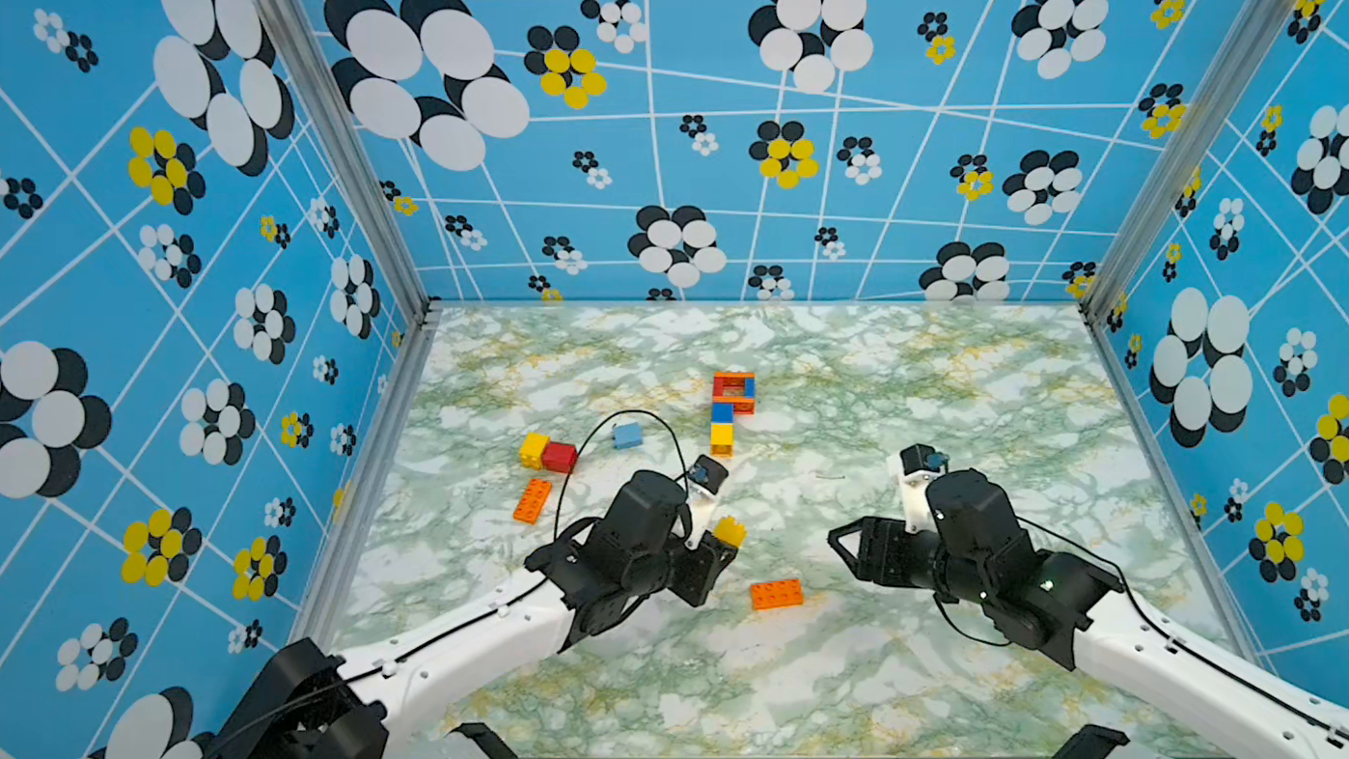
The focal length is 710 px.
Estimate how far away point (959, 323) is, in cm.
119.8
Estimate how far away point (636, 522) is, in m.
0.639
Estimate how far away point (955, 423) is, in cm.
107.3
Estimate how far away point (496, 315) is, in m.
1.215
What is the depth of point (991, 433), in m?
1.059
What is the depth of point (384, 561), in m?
0.936
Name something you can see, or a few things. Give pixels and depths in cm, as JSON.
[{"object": "orange lego plate", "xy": [735, 388], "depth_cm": 109.8}, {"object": "yellow square lego brick", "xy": [531, 452], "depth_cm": 101.5}]
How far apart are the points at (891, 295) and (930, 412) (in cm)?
26.7
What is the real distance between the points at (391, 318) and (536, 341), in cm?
25.2
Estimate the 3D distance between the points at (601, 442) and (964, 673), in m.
0.566
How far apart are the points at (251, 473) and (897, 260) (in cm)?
97.6
